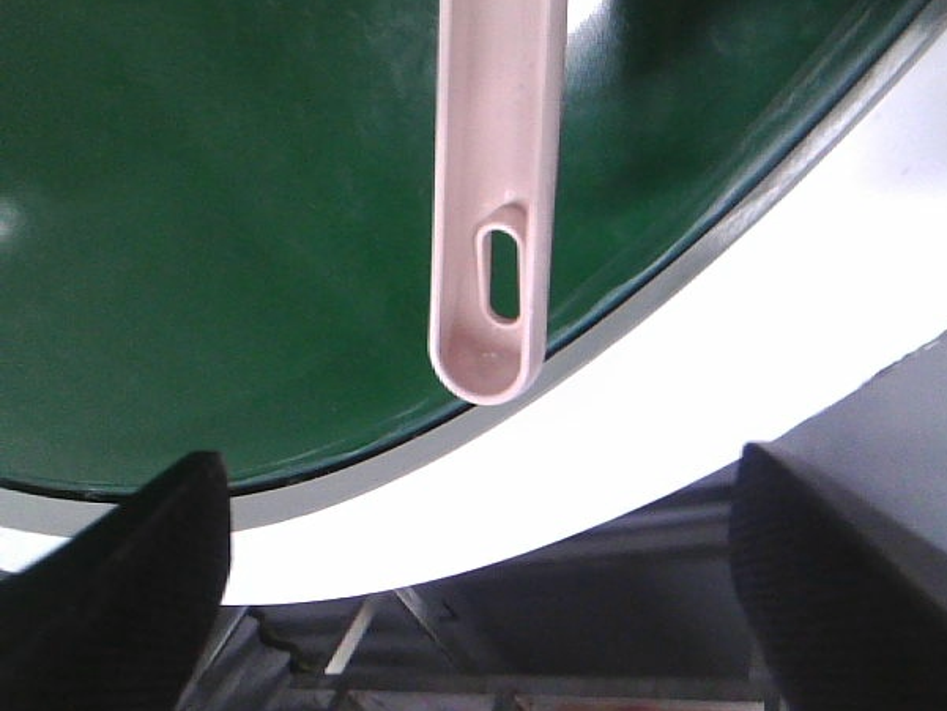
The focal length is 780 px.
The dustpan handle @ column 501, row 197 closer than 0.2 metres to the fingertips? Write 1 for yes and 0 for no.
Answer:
1
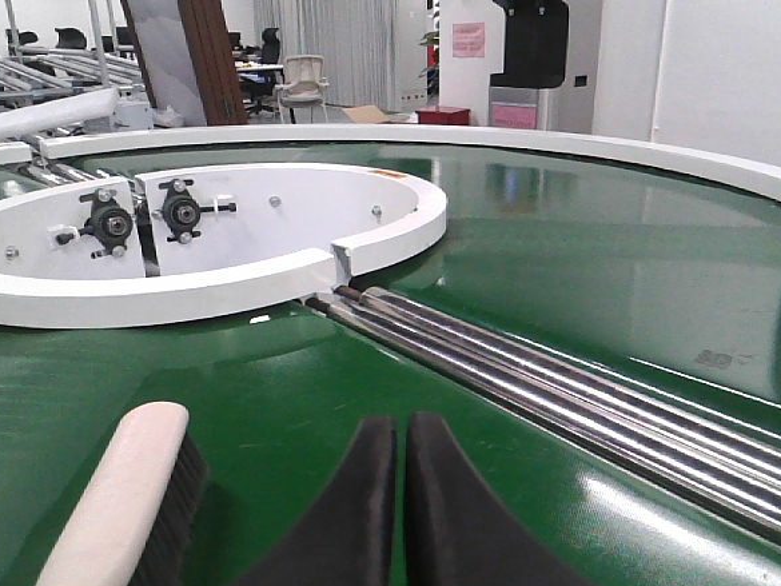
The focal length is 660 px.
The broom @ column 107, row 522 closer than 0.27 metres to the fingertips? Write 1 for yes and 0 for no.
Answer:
1
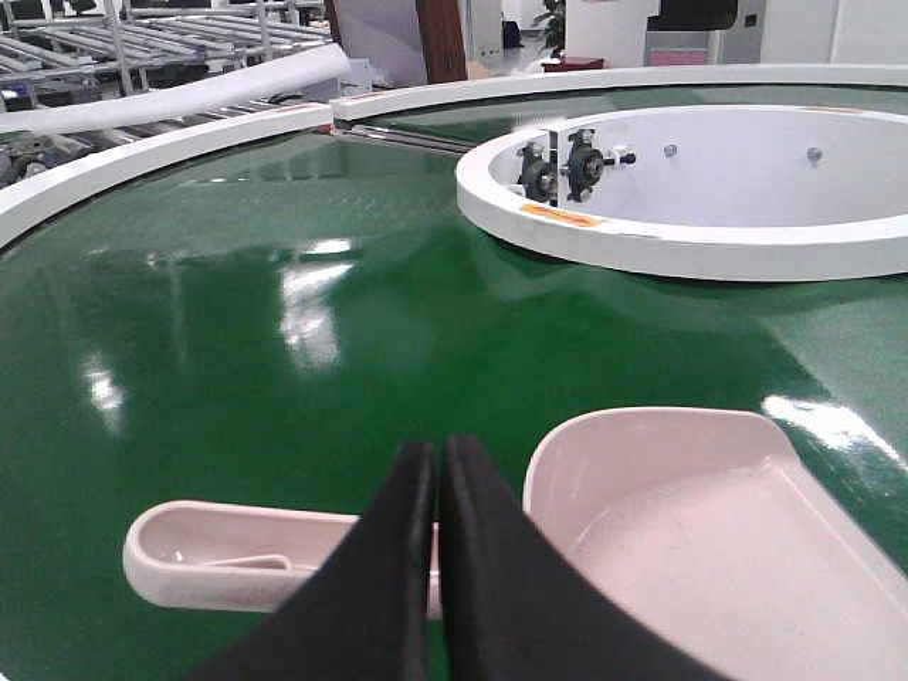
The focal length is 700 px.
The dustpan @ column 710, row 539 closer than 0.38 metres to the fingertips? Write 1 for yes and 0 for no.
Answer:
1
